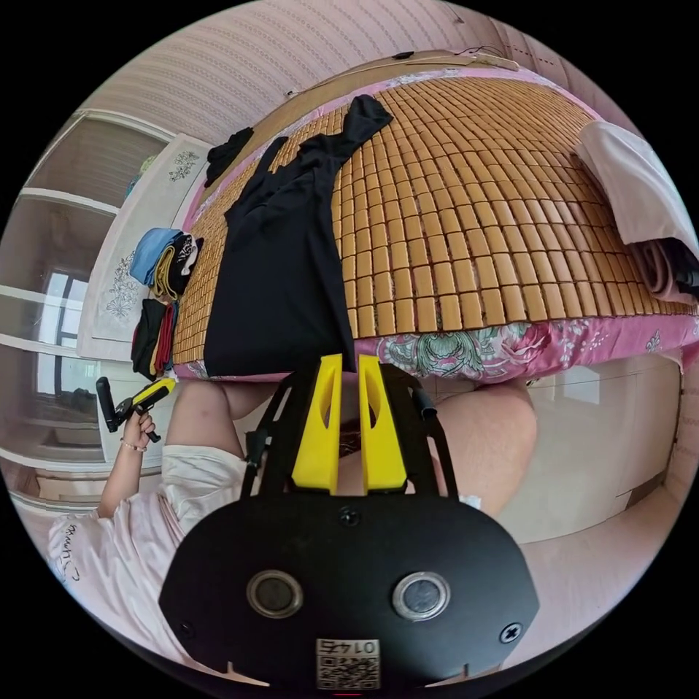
quick q: pixel x=443, y=198 under 460 millimetres from the cam? (Y/N) Y
what depth is pixel x=338, y=230 at
A rough figure will do. Say it as you would aloud. Two hundred sixty-six millimetres
Find the depth of pixel x=508, y=207. A rough figure will do. Say it as you would aloud. One hundred fifty-five millimetres
Which one is farther, camera-wise: pixel x=455, y=287 or pixel x=287, y=508? Pixel x=455, y=287
Estimate the depth separation of pixel x=203, y=260 relative to pixel x=387, y=300. A rough figure will do. Say it as you would aloud. Three hundred twenty-six millimetres
Distance between pixel x=203, y=260 and pixel x=443, y=198 please
A rough figure will do. Say it as you would aloud. Six hundred ninety-three millimetres
